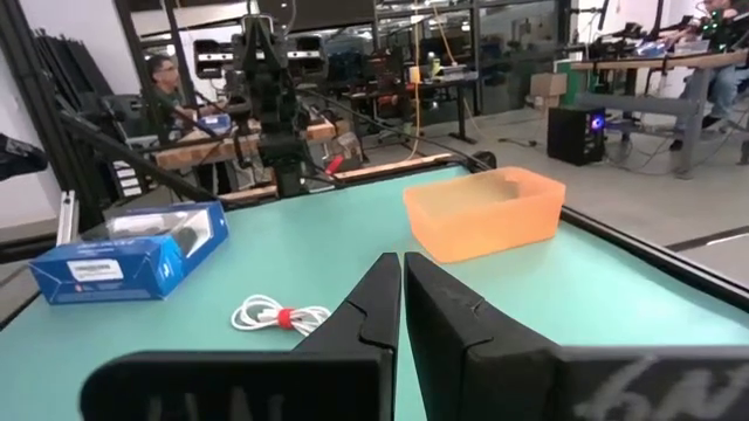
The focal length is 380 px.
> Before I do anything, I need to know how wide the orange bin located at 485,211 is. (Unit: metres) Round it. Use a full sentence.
From the image, the width of the orange bin located at 485,211 is estimated at 0.20 m.
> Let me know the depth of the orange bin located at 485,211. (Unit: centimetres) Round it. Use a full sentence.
The orange bin located at 485,211 is at a depth of 45 cm.
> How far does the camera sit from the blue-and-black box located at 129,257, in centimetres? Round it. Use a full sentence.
The blue-and-black box located at 129,257 appears at a camera distance of 45 cm.
